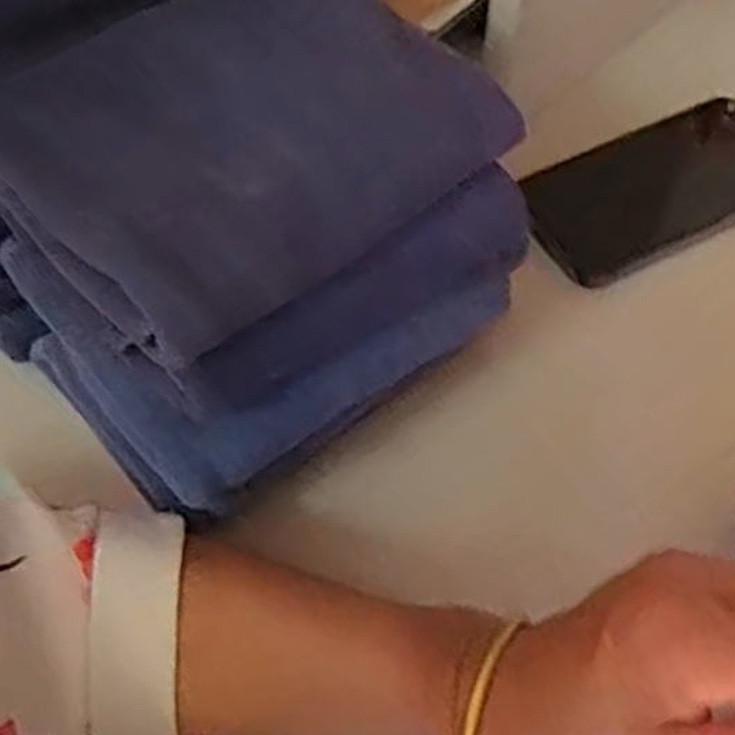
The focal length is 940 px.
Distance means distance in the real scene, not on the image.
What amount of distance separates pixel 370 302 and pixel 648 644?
0.139 meters

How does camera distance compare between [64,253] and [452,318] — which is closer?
[64,253]

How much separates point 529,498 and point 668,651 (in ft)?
0.648

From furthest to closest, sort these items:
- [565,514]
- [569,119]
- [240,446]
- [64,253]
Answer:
1. [569,119]
2. [565,514]
3. [240,446]
4. [64,253]

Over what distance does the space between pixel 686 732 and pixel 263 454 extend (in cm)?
15.7

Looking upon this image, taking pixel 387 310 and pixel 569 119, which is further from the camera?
pixel 569 119

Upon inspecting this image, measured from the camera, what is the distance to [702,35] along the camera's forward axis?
57.8 cm

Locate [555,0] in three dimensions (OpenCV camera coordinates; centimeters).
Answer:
(9.5, -18.6, 47.9)

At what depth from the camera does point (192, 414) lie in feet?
0.988

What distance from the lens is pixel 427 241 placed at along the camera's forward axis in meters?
0.331

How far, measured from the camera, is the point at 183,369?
0.286m

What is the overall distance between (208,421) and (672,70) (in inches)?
16.24

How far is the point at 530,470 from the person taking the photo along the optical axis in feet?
1.478

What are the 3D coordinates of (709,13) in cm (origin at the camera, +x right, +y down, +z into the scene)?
(20.6, -21.4, 57.4)

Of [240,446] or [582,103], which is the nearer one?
[240,446]

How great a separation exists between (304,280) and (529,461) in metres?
0.191

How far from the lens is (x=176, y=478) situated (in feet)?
1.100

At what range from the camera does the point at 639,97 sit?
0.570 m

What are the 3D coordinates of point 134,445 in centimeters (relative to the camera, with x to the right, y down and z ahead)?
(-8.6, 2.9, 34.3)

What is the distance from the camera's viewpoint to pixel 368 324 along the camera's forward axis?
32.5 cm

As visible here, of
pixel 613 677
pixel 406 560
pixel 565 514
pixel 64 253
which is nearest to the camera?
pixel 613 677

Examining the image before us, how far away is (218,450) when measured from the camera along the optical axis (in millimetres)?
317

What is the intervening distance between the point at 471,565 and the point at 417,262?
0.540 ft
